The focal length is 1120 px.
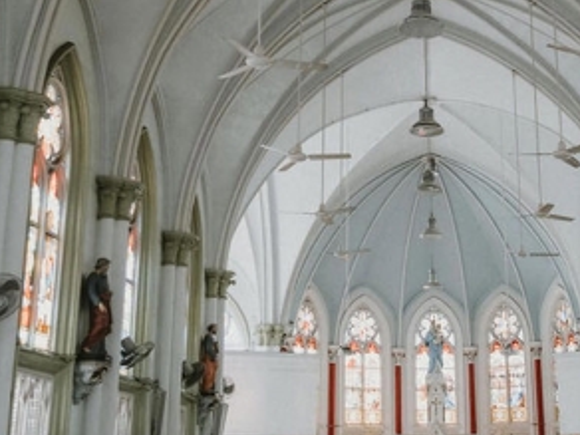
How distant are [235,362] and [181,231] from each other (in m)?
8.52

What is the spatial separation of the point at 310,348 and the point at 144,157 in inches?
751

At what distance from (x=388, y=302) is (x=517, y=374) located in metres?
5.12

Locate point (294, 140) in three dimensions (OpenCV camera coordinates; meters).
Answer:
(0.14, -1.94, 28.00)

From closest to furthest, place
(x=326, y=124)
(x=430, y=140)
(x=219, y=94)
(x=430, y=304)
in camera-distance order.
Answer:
(x=219, y=94) → (x=326, y=124) → (x=430, y=140) → (x=430, y=304)

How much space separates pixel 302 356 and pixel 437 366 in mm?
11406

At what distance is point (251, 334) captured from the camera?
39.6 m

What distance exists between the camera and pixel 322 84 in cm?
2504

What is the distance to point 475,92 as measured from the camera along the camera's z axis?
28.8 m

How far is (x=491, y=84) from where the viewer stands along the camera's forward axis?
1099 inches

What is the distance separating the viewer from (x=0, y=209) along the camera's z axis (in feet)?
46.1

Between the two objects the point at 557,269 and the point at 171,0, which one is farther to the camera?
the point at 557,269

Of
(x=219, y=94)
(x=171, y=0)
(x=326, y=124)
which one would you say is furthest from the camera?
(x=326, y=124)

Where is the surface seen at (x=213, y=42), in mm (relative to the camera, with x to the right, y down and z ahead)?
(-1487, -3425, 21937)

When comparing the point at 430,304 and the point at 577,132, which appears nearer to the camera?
the point at 577,132

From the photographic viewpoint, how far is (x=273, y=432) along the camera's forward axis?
96.9 ft

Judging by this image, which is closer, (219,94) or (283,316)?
(219,94)

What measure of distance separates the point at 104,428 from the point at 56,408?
1.15 metres

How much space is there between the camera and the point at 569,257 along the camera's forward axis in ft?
109

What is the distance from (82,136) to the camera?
17.6 metres

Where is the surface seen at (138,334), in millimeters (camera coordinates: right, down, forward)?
(-2768, 2129, 21338)

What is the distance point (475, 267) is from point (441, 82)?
12.1m

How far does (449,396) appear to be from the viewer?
129ft
